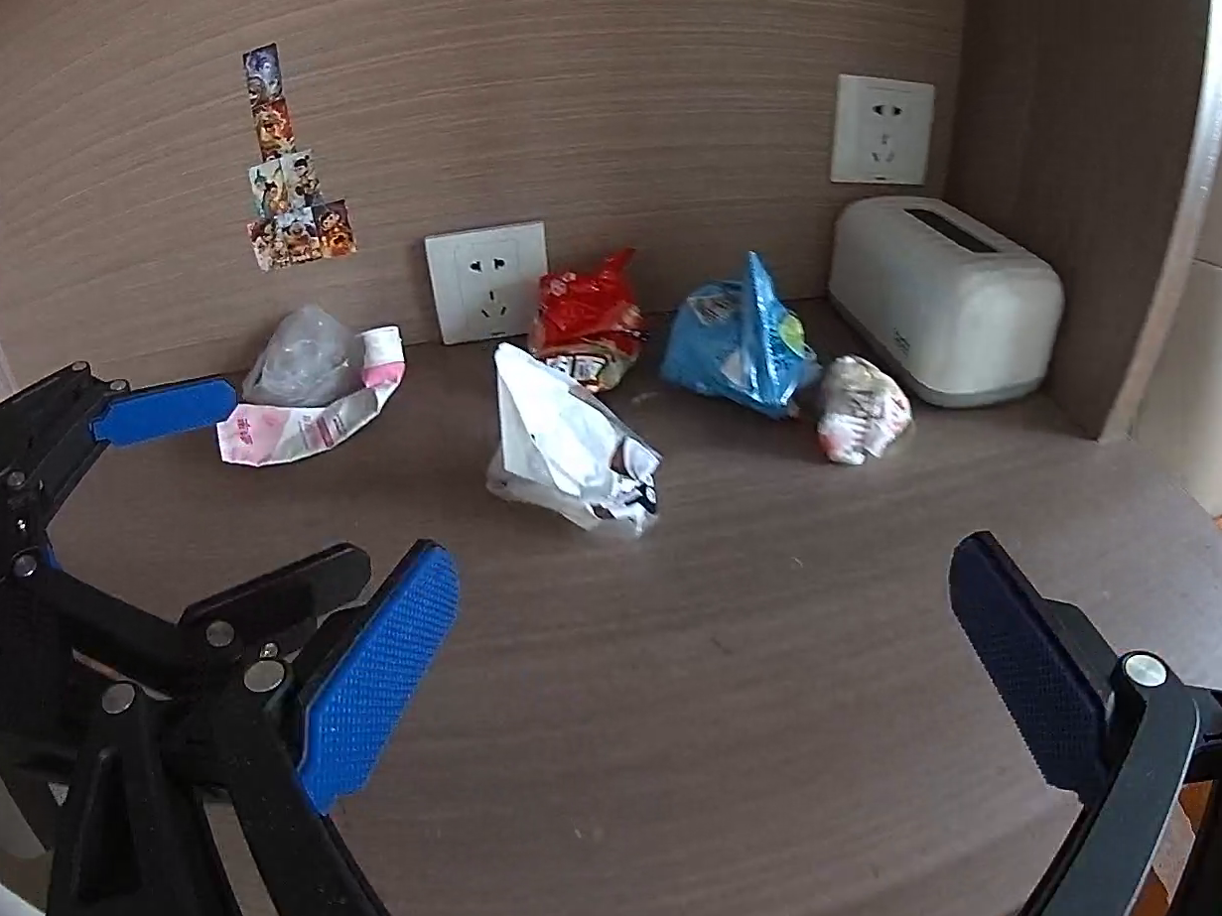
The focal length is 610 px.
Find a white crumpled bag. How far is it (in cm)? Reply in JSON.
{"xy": [566, 456], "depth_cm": 24.5}
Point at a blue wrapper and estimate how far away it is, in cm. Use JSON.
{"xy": [739, 341], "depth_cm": 33.1}
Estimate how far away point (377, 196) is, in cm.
35.9
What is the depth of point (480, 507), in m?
0.291
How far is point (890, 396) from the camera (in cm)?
31.8
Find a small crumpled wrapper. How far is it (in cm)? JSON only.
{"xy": [861, 410], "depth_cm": 31.3}
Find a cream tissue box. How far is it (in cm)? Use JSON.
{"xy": [947, 317], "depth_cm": 33.3}
